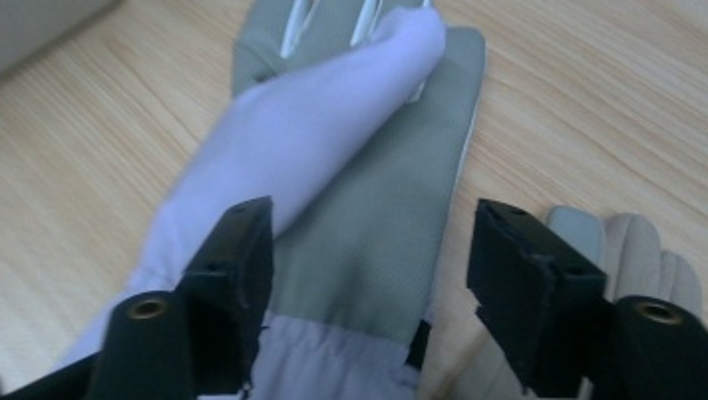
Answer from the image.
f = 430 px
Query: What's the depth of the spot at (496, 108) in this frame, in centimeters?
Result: It's about 21.1 centimeters away.
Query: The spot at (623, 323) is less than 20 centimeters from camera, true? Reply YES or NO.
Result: YES
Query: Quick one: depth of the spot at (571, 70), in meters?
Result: Its depth is about 0.225 meters.
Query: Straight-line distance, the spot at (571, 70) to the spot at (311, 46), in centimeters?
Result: Somewhere around 13.4 centimeters.
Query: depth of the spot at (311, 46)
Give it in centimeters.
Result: Its depth is about 18.8 centimeters.
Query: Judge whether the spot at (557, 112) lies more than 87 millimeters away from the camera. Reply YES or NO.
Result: YES
